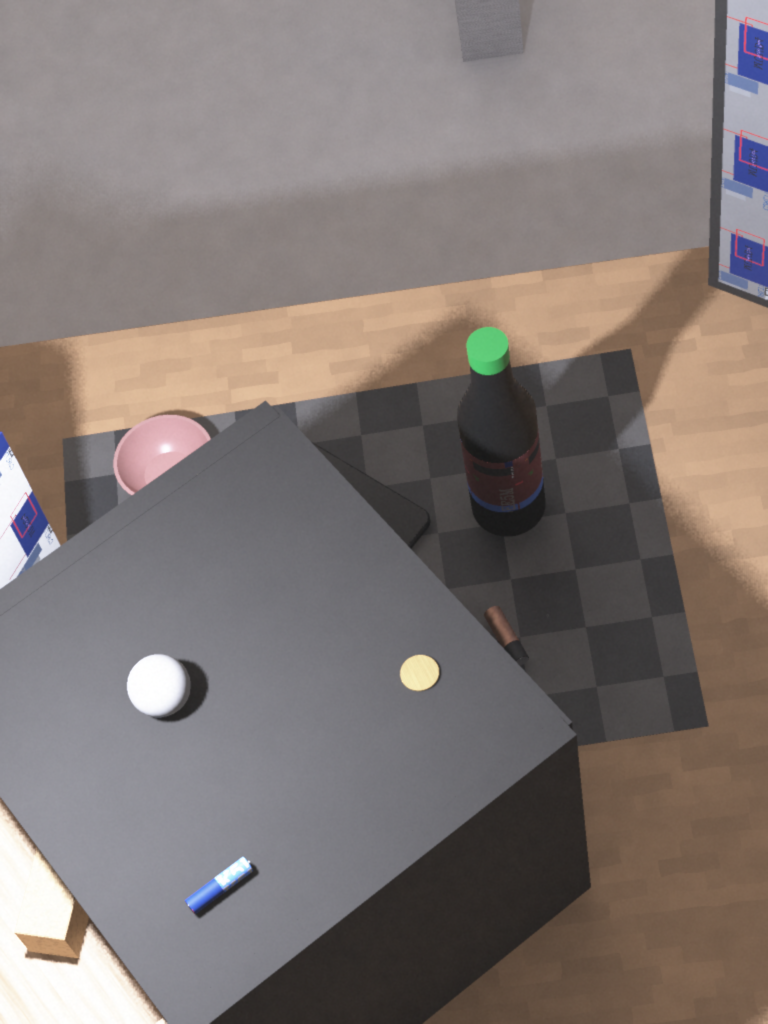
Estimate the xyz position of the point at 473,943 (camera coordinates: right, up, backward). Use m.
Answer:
(0.062, -0.298, -1.483)

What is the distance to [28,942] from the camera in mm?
1417

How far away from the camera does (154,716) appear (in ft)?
4.439

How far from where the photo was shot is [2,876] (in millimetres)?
1466

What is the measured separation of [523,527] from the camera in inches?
67.46

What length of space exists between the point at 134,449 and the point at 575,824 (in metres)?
0.544

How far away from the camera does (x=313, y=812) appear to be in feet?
4.348

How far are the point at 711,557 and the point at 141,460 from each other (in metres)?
0.476

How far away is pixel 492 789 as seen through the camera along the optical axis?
1.319m

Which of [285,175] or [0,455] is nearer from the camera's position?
[0,455]

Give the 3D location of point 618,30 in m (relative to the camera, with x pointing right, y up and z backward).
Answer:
(0.340, 0.697, -3.112)

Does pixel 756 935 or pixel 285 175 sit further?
pixel 285 175

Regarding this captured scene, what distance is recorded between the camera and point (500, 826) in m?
1.356

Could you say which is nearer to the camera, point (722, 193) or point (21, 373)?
point (722, 193)

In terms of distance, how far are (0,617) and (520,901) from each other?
0.407 metres

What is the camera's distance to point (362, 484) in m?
1.752

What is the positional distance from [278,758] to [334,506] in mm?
183
